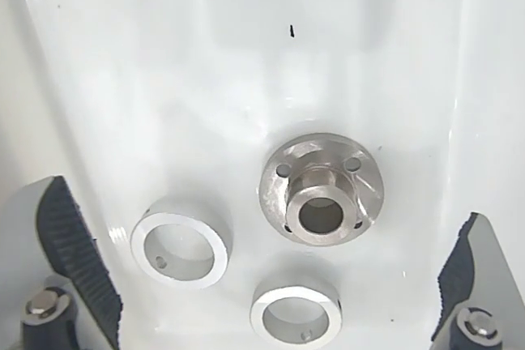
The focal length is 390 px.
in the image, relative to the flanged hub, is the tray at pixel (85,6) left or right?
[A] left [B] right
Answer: A
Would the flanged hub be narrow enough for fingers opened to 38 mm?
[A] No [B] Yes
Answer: A
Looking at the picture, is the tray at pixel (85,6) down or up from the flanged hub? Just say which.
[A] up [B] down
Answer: A
